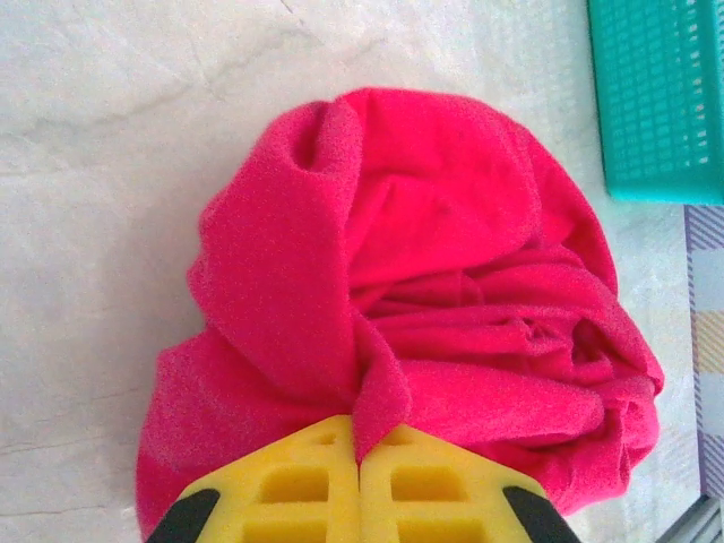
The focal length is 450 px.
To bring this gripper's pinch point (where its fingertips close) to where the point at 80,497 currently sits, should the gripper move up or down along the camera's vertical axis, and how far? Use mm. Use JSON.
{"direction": "down", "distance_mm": 50}

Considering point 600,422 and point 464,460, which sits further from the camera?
point 600,422

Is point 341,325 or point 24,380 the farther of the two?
point 24,380

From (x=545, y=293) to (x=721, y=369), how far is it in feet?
1.963

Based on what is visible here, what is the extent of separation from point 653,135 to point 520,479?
0.432 m

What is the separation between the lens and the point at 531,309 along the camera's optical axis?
0.185 metres

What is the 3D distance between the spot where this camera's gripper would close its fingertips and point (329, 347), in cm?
2.2

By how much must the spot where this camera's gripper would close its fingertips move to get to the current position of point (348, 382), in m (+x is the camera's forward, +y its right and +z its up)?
(0.008, -0.002, 0.010)

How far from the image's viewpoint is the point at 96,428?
0.559 ft

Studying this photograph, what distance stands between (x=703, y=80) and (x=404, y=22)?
25.3cm

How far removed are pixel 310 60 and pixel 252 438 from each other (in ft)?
0.652

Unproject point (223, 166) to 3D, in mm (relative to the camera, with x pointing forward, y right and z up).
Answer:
(206, -61, 49)

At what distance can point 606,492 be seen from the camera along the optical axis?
0.600ft

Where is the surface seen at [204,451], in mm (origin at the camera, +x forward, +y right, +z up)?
(130, -45, -53)

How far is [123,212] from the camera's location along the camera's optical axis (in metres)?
0.180

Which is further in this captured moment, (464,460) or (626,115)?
(626,115)

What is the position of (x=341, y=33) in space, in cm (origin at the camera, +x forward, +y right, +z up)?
(25.1, -0.8, 13.6)

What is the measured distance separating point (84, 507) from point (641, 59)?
506mm

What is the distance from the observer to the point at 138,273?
18.2 centimetres

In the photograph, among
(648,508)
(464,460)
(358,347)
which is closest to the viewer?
(464,460)

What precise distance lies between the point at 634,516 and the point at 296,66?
1.732 feet

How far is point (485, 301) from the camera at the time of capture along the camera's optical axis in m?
0.198

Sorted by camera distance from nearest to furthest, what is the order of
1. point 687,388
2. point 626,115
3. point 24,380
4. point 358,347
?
point 358,347 → point 24,380 → point 626,115 → point 687,388

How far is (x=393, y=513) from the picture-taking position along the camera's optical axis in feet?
0.189

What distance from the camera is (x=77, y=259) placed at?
169 mm

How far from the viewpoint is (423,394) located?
13.5cm

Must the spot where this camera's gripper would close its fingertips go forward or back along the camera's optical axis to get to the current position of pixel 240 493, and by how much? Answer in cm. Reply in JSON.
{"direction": "back", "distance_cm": 3.1}
